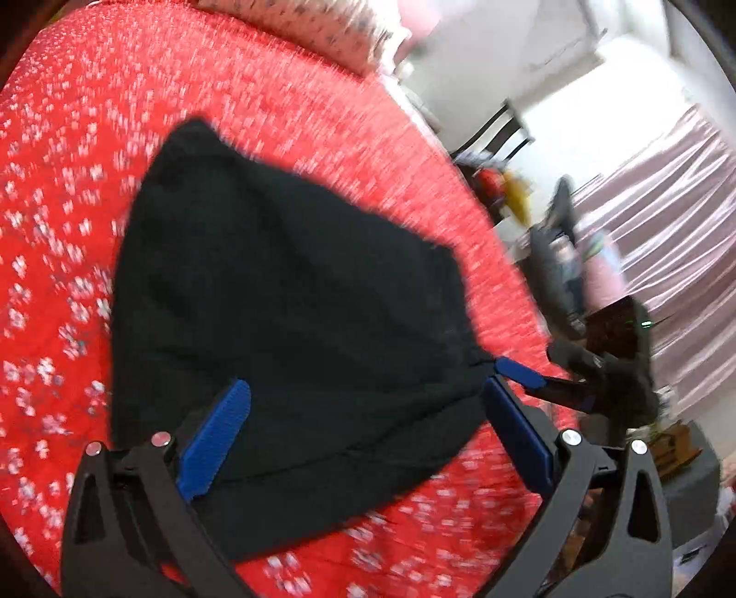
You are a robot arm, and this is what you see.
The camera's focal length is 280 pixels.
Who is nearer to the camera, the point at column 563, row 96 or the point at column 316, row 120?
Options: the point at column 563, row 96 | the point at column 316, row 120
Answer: the point at column 316, row 120
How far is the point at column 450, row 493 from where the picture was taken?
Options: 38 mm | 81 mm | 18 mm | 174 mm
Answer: 174 mm
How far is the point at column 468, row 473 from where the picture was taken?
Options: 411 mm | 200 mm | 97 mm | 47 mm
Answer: 200 mm
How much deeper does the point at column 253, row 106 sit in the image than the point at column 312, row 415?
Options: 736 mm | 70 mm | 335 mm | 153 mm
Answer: 153 mm
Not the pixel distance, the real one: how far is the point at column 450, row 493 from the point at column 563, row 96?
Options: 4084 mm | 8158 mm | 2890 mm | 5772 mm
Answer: 2890 mm
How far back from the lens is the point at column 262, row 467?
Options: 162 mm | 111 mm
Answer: 111 mm
